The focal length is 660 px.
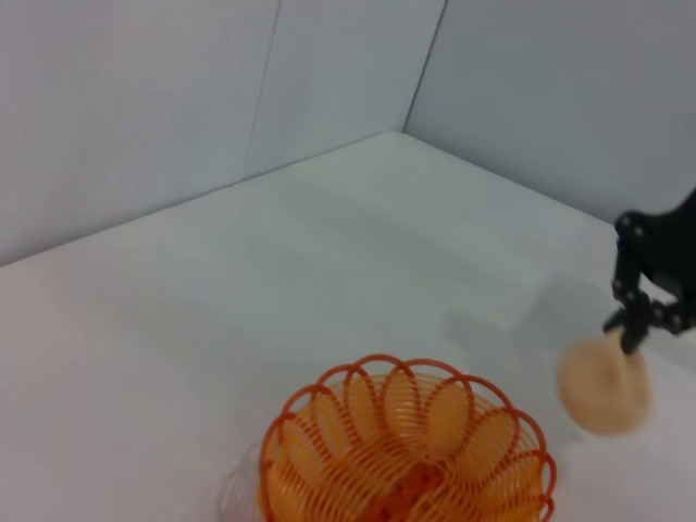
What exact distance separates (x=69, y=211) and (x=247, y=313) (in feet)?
0.475

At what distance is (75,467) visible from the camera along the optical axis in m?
0.325

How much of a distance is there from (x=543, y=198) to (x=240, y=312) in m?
0.525

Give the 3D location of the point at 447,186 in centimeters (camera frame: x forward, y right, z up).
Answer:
(79.5, 12.8, 9.3)

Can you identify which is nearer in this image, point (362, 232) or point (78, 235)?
point (78, 235)

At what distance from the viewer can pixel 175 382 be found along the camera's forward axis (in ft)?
1.284

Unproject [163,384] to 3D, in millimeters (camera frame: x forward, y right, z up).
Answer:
(388, -103, -70)

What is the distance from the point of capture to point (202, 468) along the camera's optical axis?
0.345m

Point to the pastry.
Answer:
[606, 384]

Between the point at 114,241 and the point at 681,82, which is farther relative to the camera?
the point at 681,82

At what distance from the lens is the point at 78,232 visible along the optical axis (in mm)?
488

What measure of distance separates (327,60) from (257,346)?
0.346 metres

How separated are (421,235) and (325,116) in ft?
0.577

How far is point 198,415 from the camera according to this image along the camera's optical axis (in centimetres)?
37.5

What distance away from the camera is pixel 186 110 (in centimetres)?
52.1

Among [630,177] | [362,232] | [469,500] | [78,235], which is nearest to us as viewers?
[469,500]

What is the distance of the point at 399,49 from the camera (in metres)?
0.797

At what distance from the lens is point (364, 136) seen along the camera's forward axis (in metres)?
0.843
